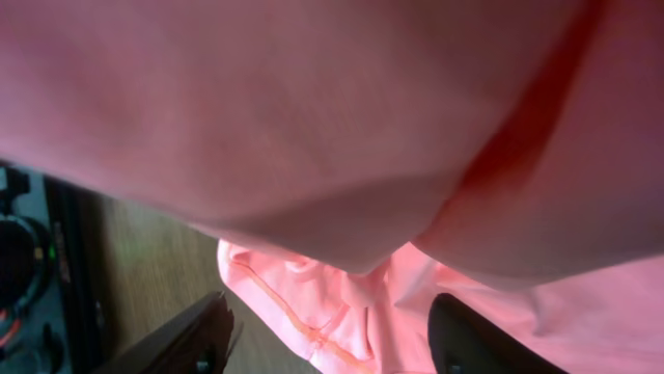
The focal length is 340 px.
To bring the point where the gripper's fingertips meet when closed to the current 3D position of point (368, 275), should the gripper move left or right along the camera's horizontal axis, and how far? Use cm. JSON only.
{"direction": "right", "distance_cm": 2.7}

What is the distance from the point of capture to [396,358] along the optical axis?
0.214 m

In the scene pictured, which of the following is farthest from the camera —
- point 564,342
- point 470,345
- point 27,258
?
point 27,258

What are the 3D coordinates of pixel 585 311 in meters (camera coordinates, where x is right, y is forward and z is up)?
(0.153, 0.199, -0.075)

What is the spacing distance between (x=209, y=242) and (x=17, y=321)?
14.5cm

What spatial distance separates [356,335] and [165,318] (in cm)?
14.1

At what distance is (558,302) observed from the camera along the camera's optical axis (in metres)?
0.202

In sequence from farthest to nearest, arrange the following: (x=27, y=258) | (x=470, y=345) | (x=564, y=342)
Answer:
(x=27, y=258), (x=564, y=342), (x=470, y=345)

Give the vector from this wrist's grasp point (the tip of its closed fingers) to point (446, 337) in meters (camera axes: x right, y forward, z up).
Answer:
(0.029, -0.012, -0.003)

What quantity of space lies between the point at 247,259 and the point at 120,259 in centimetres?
10.5

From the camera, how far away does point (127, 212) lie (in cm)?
26.4

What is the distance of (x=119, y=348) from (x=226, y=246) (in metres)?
0.113

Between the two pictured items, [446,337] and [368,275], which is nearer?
[446,337]

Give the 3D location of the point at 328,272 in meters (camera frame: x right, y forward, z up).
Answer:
(0.000, 0.230, -0.059)

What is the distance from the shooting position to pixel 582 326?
7.79 inches

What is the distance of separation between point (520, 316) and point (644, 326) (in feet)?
0.215

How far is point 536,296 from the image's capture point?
204 mm

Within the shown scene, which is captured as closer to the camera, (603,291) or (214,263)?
(603,291)

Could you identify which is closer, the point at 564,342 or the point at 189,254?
the point at 564,342

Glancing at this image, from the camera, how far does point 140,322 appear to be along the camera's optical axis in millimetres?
249

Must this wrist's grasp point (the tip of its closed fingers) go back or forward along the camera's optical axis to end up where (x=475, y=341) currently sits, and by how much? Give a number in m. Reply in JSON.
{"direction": "back", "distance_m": 0.027}

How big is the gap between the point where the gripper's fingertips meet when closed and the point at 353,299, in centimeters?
13.7

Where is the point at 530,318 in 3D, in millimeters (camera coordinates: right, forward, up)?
(123, 203, -81)

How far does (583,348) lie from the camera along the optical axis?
196mm

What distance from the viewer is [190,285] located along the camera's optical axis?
0.246m

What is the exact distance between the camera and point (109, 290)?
25.7cm

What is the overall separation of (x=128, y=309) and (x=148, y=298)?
0.75 inches
